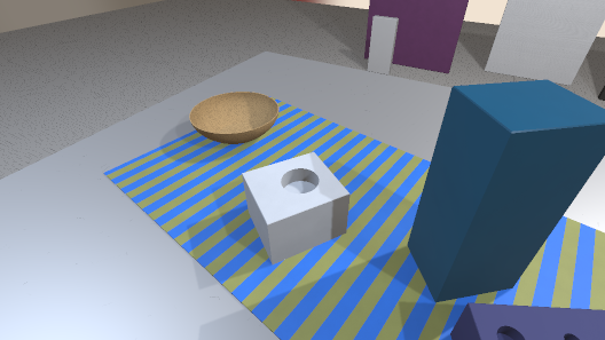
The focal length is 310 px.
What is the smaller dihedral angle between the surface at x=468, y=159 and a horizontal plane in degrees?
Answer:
90°
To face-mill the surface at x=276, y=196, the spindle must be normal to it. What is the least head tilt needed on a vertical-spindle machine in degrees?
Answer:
0°
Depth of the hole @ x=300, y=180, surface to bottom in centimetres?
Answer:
1.9 cm
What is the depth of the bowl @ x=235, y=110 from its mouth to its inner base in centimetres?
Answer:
4.2 cm
